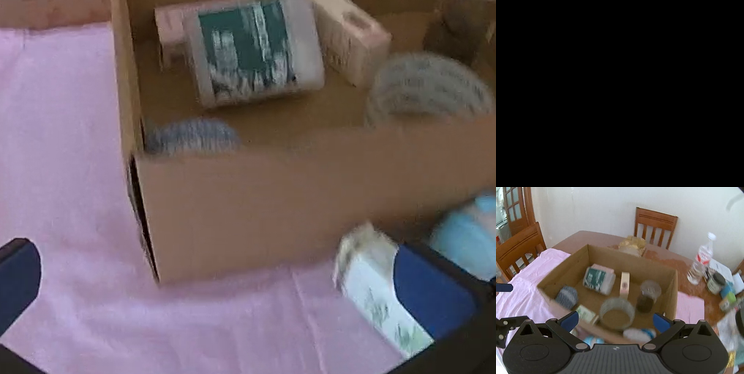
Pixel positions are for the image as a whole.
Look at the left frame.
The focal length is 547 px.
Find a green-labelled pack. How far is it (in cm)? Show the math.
Position in the image: (254, 51)
Edge pixels: (191, 61), (317, 37)
Apparent span = sqrt((317 - 191)^2 + (61 - 37)^2) = 128 px
Actual span ≈ 8.3 cm
Distance = focal length * actual span / apparent span = 547 * 8.3 / 128 = 35.5 cm
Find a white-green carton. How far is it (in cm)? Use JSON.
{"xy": [371, 283], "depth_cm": 23.1}
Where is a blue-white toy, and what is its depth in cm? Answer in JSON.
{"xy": [477, 235], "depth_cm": 24.0}
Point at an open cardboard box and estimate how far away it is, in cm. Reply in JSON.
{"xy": [298, 202], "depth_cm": 22.9}
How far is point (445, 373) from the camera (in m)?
0.065
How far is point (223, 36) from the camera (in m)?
0.336
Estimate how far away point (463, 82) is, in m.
0.323
